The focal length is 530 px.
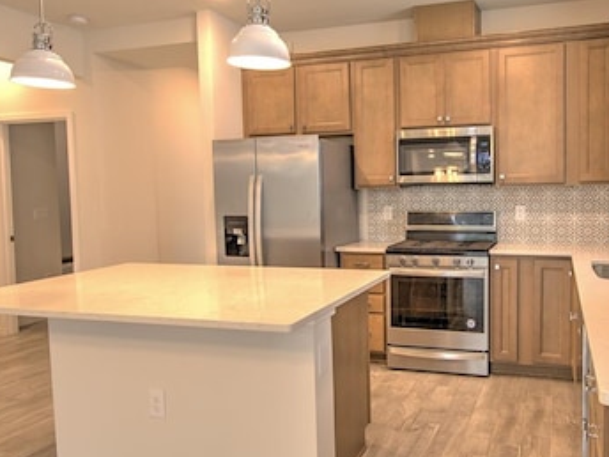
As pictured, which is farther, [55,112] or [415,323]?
[55,112]

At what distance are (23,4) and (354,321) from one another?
3638mm

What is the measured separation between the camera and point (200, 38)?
14.3 ft

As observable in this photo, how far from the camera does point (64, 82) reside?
2682mm

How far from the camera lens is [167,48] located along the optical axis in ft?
15.6

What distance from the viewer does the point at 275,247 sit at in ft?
13.4

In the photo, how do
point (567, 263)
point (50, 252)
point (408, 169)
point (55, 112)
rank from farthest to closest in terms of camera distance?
point (50, 252) → point (55, 112) → point (408, 169) → point (567, 263)

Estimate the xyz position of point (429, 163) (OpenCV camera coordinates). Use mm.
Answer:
(963, -493, 3896)

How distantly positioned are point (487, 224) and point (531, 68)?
123cm

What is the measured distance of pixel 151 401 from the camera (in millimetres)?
2418

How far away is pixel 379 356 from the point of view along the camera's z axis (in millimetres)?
3996

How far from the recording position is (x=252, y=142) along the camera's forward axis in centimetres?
412

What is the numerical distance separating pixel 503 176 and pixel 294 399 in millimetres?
2399

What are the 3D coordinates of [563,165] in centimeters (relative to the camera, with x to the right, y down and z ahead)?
(185, -45, 348)

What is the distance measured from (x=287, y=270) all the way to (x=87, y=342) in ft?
3.17

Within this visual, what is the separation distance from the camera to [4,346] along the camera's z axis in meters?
5.28

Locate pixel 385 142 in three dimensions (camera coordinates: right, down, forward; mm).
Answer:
(649, -674, 4069)

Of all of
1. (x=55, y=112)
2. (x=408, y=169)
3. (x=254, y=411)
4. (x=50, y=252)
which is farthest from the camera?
(x=50, y=252)

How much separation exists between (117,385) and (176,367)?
0.32 m

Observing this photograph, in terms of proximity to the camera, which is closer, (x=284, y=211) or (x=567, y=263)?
(x=567, y=263)

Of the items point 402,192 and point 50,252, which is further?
point 50,252

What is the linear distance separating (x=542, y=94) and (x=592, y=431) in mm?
2720

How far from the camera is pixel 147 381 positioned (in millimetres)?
2420
